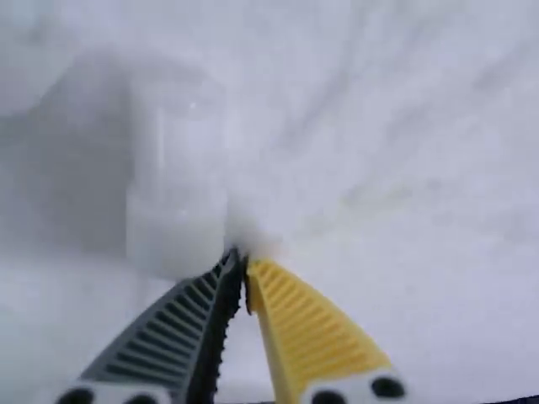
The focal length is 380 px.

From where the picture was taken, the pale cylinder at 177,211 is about 11.3 centimeters away.
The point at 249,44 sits 8.6 centimeters from the camera.
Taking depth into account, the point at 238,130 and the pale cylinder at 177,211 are 3.2 centimeters apart.
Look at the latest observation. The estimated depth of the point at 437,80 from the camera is 9.3 centimeters.
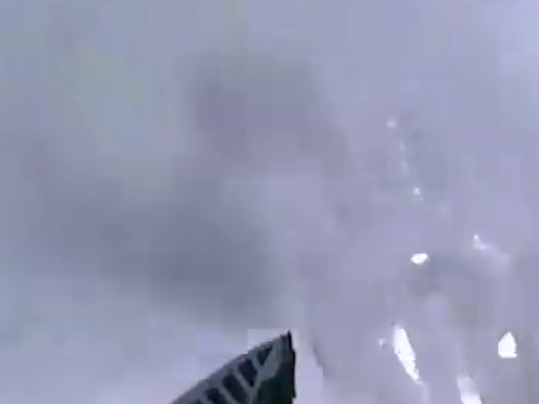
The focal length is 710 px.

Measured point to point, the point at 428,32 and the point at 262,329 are 6.9 centimeters apart.
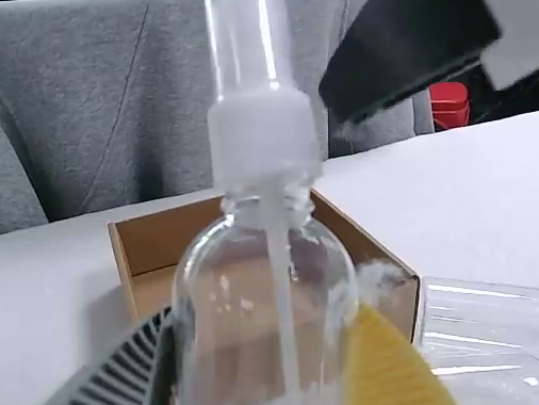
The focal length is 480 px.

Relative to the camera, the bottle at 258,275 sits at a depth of 10.2 centimeters.
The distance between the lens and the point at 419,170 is 50.6 centimeters.
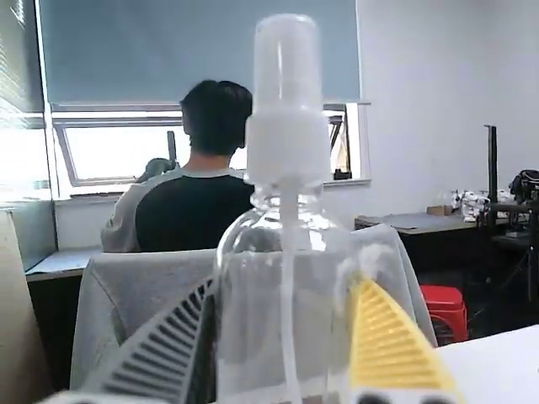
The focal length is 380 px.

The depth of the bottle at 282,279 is 10.3 centimeters.
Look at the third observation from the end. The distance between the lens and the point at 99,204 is 13.5 centimeters.
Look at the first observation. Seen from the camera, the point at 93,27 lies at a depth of 8.3 centimeters.
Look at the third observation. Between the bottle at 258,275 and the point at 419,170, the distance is 43.6 centimeters.
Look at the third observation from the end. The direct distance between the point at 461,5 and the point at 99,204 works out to 8.0 centimeters.
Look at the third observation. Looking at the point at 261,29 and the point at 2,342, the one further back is the point at 2,342.
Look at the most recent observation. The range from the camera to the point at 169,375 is 8.4 centimeters.
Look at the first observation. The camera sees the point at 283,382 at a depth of 8.5 centimeters.
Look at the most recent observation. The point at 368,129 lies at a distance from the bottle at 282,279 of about 236.2 centimeters.
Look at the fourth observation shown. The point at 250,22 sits 205.0 centimeters from the camera.
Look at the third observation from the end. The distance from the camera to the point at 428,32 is 13.9 centimeters.
